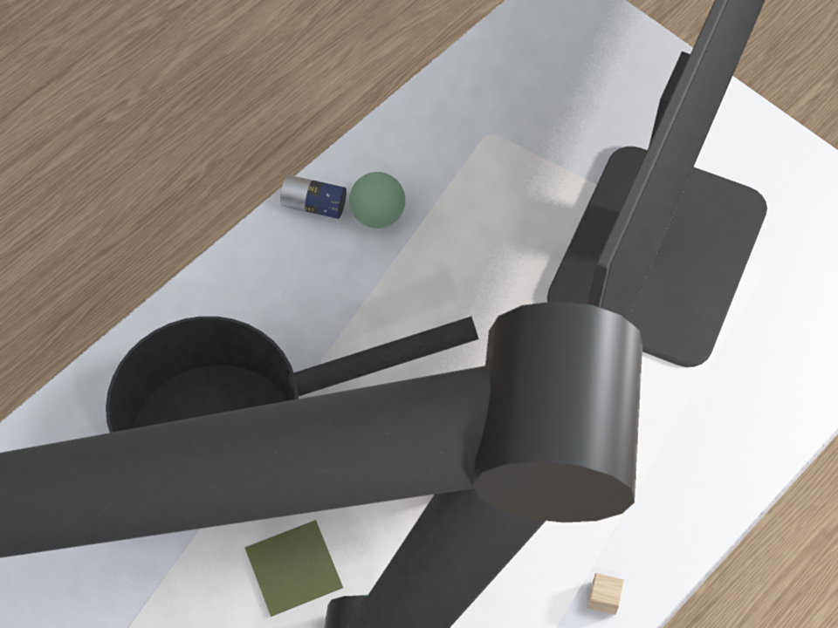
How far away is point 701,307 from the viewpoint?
1461mm

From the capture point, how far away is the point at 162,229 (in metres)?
2.249

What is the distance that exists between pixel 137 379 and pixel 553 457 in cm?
80.1

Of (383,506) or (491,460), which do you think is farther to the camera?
(383,506)

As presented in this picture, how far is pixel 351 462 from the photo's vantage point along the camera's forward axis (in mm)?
704

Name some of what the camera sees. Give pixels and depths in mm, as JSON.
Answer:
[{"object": "battery", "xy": [312, 196], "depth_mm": 1497}, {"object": "monitor", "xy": [700, 221], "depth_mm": 1507}]

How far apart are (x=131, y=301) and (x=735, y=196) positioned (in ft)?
3.305

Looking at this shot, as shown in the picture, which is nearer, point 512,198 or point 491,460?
point 491,460

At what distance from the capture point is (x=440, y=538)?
811 millimetres

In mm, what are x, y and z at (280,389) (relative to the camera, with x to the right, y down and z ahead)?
(-132, 72, 1421)

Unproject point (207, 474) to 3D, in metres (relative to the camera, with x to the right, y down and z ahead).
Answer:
(-0.104, 0.079, 0.733)

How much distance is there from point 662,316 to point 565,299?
9.6 centimetres

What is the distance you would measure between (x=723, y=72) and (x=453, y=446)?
2.462ft

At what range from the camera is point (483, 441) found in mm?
675

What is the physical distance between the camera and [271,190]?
2283 mm

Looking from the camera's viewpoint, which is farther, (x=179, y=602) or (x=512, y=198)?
(x=512, y=198)

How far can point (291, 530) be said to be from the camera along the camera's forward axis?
136.0 cm

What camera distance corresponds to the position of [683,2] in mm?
2456
